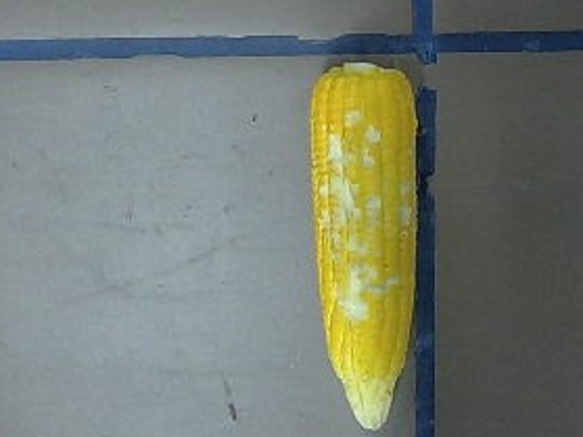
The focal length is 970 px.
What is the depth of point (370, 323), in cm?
44.4
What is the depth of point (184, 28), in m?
0.475
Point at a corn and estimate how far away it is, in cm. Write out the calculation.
Pixel: (360, 99)
Edge pixels: (363, 63), (363, 425)
Size in pixels = 425 − 63 = 362 px
Real size ≈ 17.7 cm
Depth = focal length × real size / size in pixels = 970 × 17.7 / 362 = 47.4 cm
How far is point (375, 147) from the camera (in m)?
0.434
